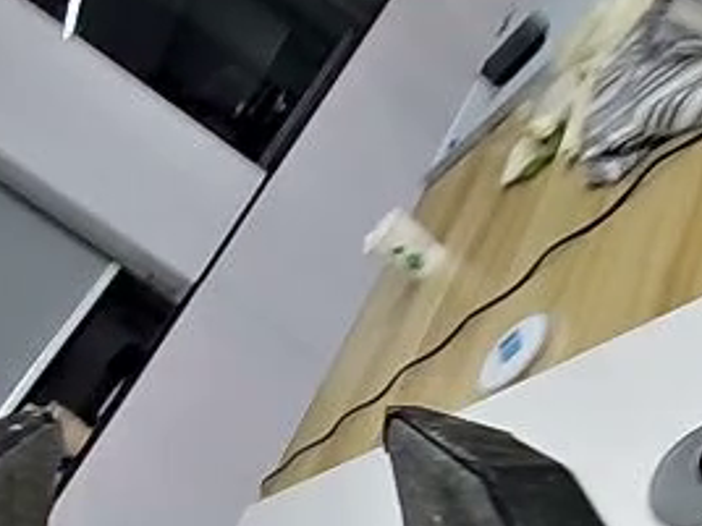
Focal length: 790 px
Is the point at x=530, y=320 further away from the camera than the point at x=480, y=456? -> Yes.
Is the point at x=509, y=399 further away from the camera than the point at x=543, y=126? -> No.
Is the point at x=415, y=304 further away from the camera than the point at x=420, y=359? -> Yes.
